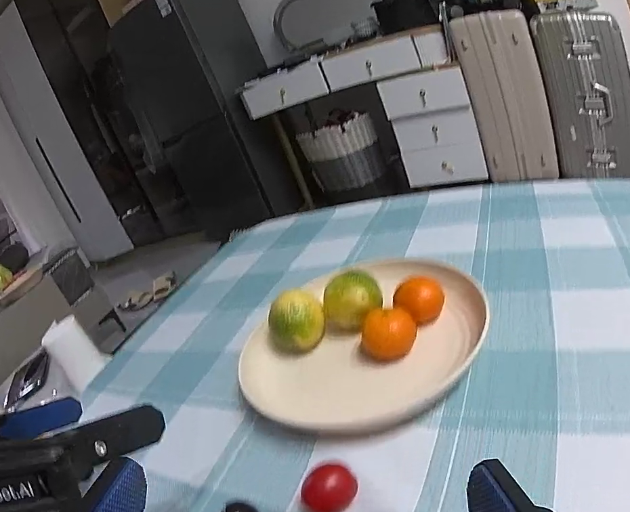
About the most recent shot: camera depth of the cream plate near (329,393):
28.4 cm
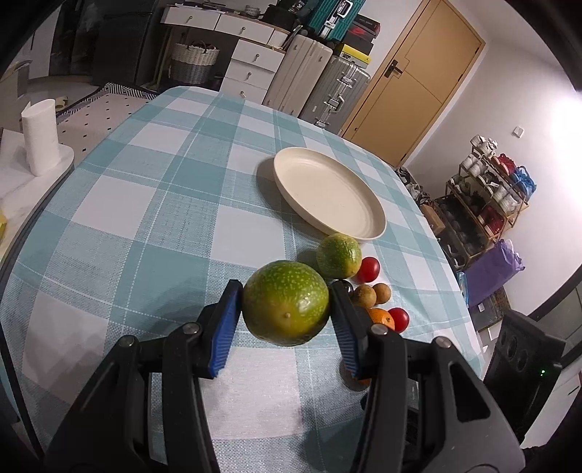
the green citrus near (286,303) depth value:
10.0 cm
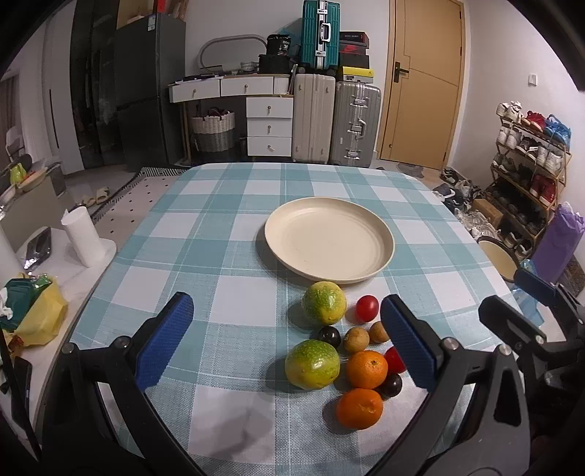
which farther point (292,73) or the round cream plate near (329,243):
point (292,73)
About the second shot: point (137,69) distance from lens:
107.6 cm
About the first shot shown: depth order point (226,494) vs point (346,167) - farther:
point (346,167)
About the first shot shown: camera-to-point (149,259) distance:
260.5 cm
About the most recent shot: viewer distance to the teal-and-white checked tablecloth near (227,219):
39.0 cm
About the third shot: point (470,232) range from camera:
102.2 cm
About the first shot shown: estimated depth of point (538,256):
35.5 cm
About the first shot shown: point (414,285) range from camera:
31.3 cm
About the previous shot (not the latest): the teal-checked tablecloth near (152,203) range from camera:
20.1 cm
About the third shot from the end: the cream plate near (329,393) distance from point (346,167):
158.3 cm
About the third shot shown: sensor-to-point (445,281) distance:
28.1 cm
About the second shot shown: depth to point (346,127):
207.5 cm
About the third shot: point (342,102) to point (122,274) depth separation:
111.8 cm
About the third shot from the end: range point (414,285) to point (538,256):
14.3 cm
